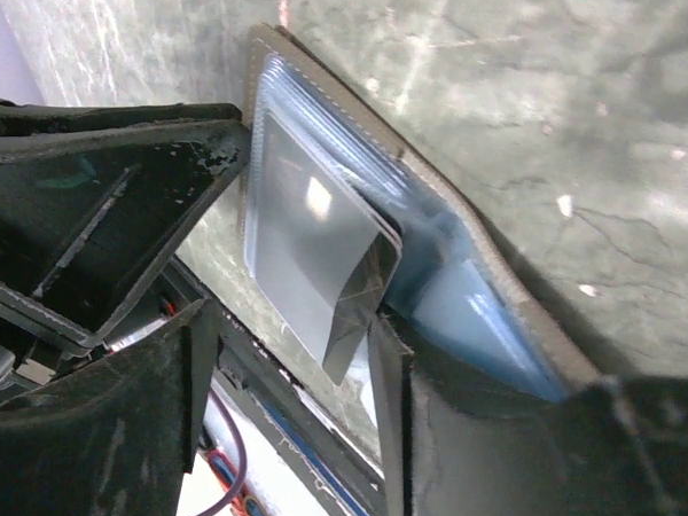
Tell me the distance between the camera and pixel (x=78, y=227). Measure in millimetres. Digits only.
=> 144
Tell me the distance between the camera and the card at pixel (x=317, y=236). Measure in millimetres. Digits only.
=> 146
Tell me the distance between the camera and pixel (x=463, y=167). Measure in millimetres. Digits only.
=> 109
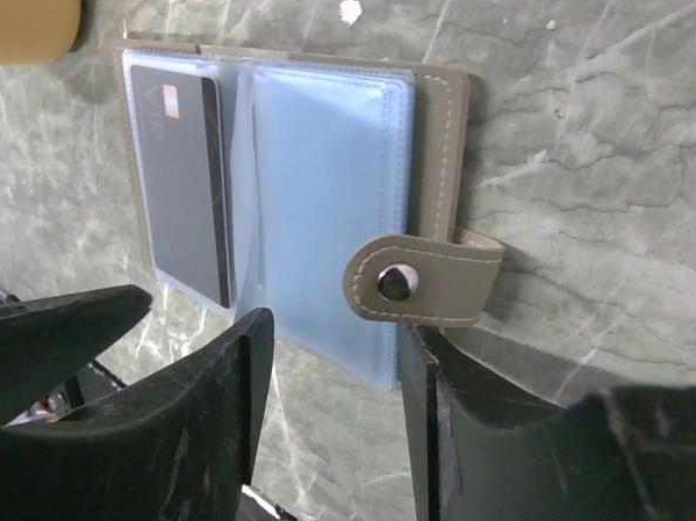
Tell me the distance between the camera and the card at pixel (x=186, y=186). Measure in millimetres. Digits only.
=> 188
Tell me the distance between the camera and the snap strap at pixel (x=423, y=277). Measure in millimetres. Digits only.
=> 123
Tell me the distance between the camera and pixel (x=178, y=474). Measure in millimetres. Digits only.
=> 75
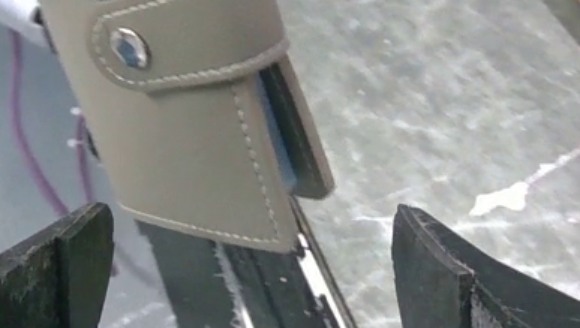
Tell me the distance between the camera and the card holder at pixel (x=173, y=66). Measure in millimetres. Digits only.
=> 134
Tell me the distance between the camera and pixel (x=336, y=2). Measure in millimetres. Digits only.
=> 531
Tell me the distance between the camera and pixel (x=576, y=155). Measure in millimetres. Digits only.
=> 414
